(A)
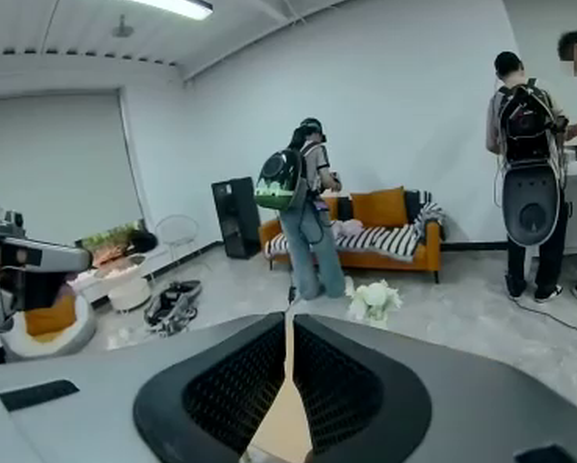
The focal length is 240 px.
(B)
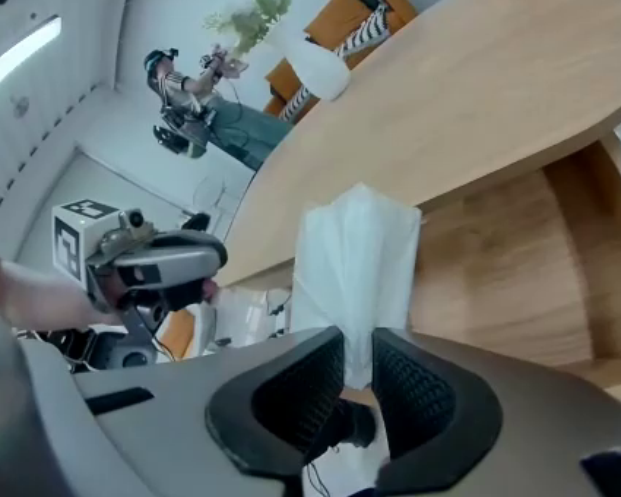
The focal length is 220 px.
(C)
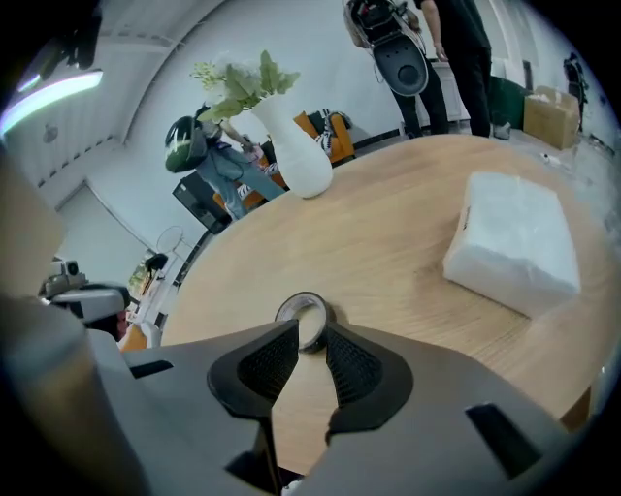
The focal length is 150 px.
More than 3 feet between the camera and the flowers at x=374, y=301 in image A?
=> No
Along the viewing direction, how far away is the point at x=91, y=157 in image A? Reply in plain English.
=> Somewhere near 7.4 feet.
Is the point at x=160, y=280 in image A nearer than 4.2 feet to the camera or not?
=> No
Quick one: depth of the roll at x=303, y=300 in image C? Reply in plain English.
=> Estimated at 0.5 feet.
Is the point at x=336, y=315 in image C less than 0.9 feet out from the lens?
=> Yes
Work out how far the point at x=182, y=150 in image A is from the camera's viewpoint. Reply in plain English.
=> Somewhere near 10.1 feet.
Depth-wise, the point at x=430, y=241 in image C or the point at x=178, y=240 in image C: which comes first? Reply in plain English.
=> The nearer one is the point at x=430, y=241 in image C.
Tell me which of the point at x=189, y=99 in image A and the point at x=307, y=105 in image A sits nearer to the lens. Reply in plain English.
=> The point at x=307, y=105 in image A is closer to the camera.
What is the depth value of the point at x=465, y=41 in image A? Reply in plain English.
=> Estimated at 4.5 feet.
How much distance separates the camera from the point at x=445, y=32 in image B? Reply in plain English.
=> The camera is 0.6 feet from the point at x=445, y=32 in image B.
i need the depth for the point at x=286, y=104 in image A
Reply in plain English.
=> Approximately 7.9 feet.
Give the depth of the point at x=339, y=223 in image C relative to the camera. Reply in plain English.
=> About 0.7 feet from the camera.
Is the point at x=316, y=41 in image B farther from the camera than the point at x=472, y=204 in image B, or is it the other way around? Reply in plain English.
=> The point at x=316, y=41 in image B is more distant.
